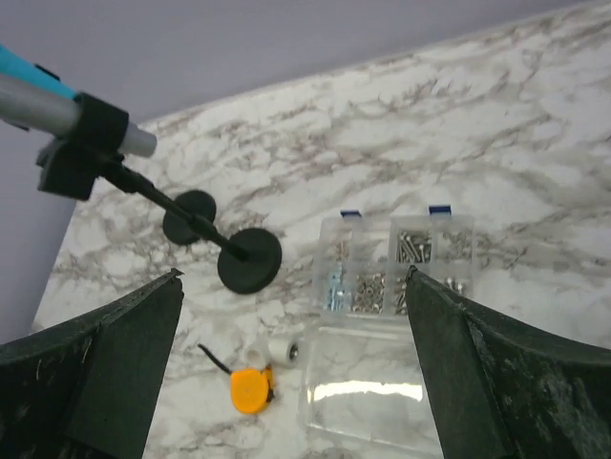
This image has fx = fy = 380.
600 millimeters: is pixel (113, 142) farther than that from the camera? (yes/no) No.
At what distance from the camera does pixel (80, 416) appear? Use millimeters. 83 millimeters.
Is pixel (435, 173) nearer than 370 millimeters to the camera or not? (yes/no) No.
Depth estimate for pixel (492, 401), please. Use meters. 0.08 meters.
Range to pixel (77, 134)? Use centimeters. 31 centimeters.
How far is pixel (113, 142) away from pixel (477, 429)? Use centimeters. 34 centimeters.
